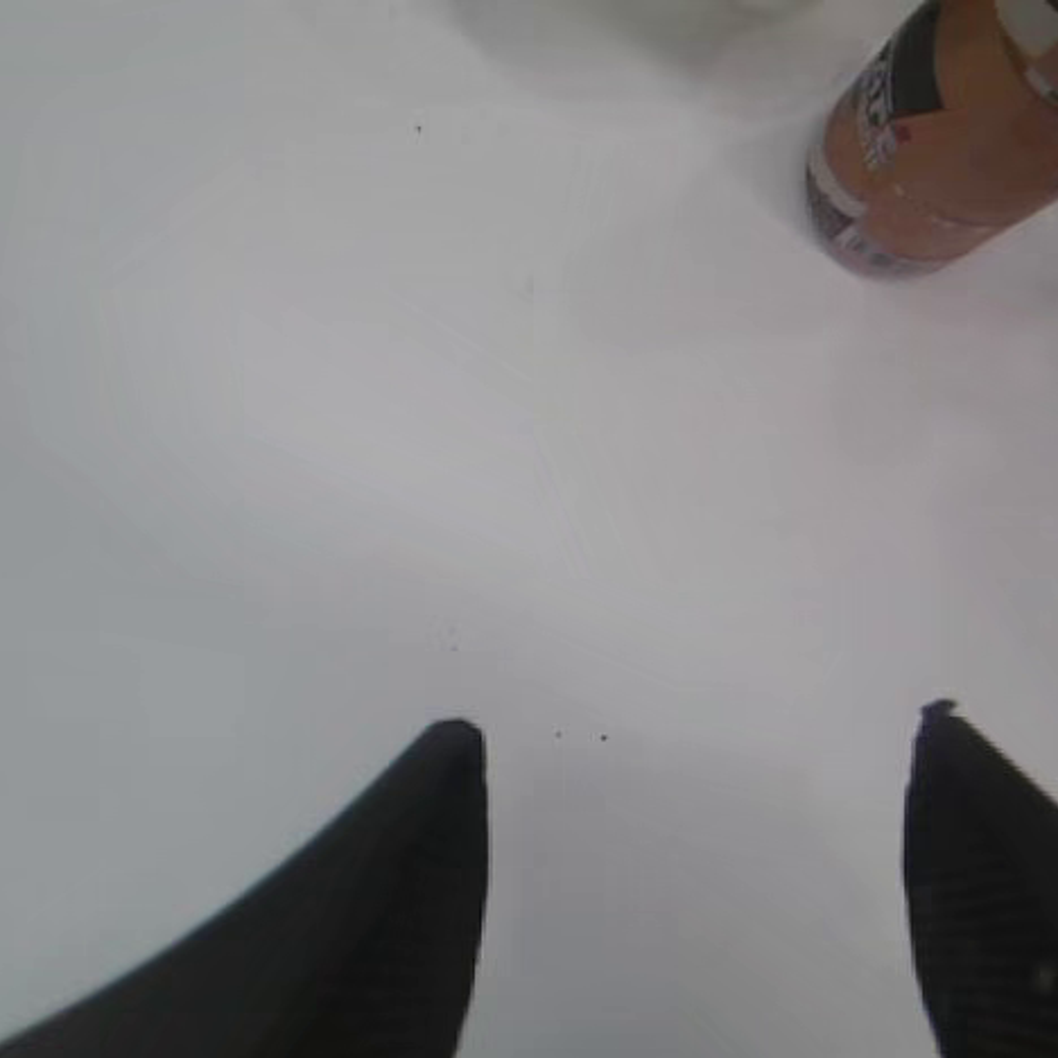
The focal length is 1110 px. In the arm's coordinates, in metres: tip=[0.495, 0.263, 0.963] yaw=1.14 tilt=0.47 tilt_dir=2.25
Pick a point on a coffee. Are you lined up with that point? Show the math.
Coffee: pixel (973, 125)
Going straight down, the gripper lands at: (535, 653)
Offset right in the picture: about 0.085 m
Offset up in the picture: about 0.122 m
Picture right, in the arm's axes = (cos(yaw), sin(yaw)) = (cos(1.14), sin(1.14)) = (0.418, 0.909)
Picture up, in the arm's axes = (-sin(yaw), cos(yaw)) = (-0.909, 0.418)
Move = offset right * picture right + offset up * picture up = 0.085 * (0.418, 0.909) + 0.122 * (-0.909, 0.418) = (-0.075, 0.128) m
New position = tip + move = (0.495, 0.263) + (-0.075, 0.128) = (0.420, 0.391) m
Length of the move = sqrt((-0.075)^2 + 0.128^2) = 0.148 m
Lined up (within 0.02 m)? 0.148 >= 0.02, so no
